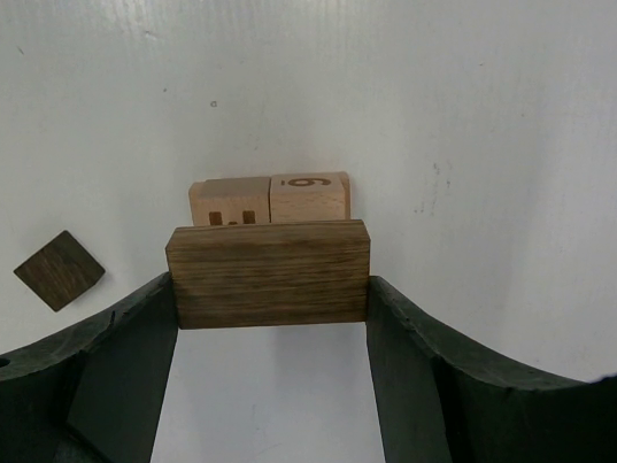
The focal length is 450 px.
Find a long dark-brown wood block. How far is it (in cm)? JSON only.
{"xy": [272, 275], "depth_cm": 13.3}
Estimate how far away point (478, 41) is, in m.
0.198
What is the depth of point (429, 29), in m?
0.196
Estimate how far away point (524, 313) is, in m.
0.250
